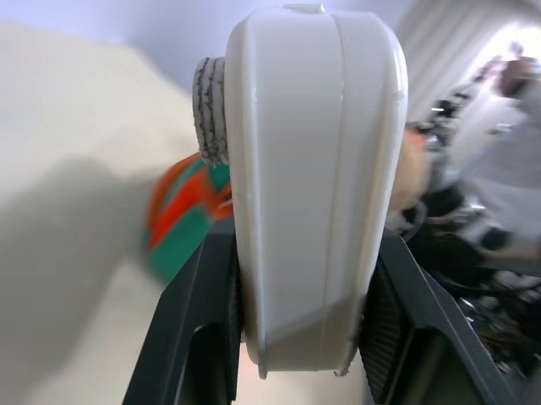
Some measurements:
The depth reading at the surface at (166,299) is 0.061 m.
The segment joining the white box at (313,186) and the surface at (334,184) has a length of 0.004 m.
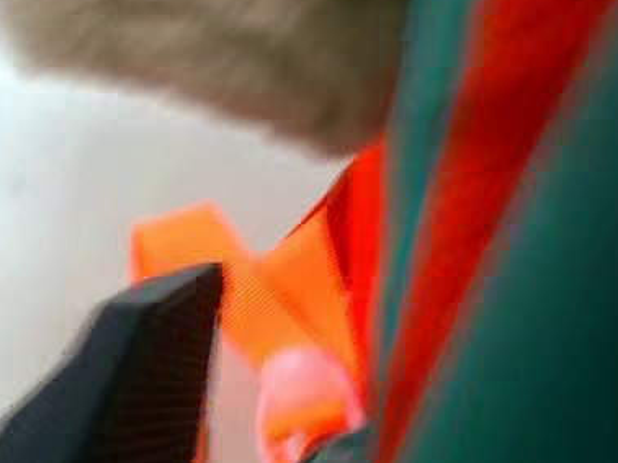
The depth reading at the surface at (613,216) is 0.043 m.
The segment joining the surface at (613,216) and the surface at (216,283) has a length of 0.067 m.
